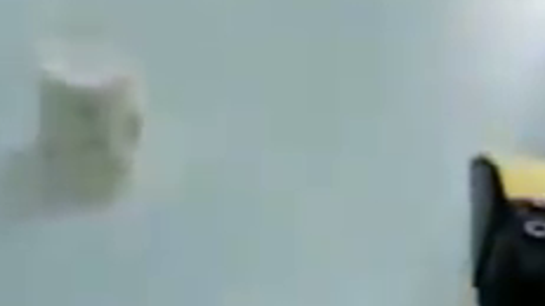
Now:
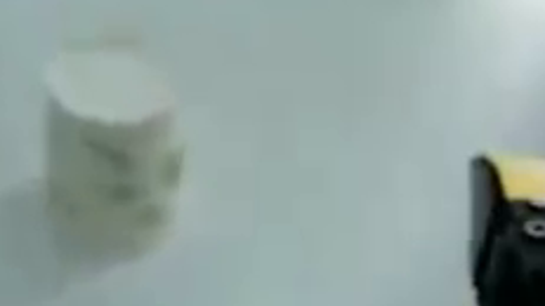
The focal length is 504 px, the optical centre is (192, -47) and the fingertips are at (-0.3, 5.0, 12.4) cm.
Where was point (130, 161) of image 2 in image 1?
[99, 122]
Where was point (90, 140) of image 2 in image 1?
[71, 108]
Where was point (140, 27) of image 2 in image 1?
[131, 34]
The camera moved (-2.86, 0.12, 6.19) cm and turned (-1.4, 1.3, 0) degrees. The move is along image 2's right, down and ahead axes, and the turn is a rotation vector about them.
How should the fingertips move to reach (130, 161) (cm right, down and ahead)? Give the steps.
In image 1: (99, 122)
Lens distortion: noticeable, but triangulation still works here
Corrected for the turn = (99, 122) rotated by (1.4, -1.3, 0) degrees = (88, 109)
Disparity in y = 109 - 161 = -52 px
Pixels from centre = 109 - (-47) = 156 px
Depth = (focal length * move down - pixels from centre * move ahead) / disparity = (504 * 0.12 - 156 * 6.19) / (-52) = (60.48 - 965.64) / (-52) = -905.16 / (-52) = 17.4 cm
Right of the camera ~ -2.3 cm
Down from the camera ~ 7.7 cm
From the fingertips = (right, down, depth) - fingertips = (-2.3, 7.7, 17.4) - (-0.3, 5.0, 12.4) = (-2.0, 2.7, 5.0) cm
Between the fingers? no
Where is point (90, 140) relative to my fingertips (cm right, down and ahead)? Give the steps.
In image 1: (71, 108)
Lens distortion: noticeable, but triangulation still works here
Corrected for the turn = (71, 108) rotated by (1.4, -1.3, 0) degrees = (60, 95)
Disparity in y = 95 - 140 = -45 px
Pixels from centre = 95 - (-47) = 142 px
Depth = (focal length * move down - pixels from centre * move ahead) / disparity = (504 * 0.12 - 142 * 6.19) / (-45) = (60.48 - 878.98) / (-45) = -818.5 / (-45) = 18.2 cm
Right of the camera ~ -3.9 cm
Down from the camera ~ 7.2 cm
From the fingertips = (right, down, depth) - fingertips = (-3.9, 7.2, 18.2) - (-0.3, 5.0, 12.4) = (-3.6, 2.2, 5.8) cm
Between the fingers? no
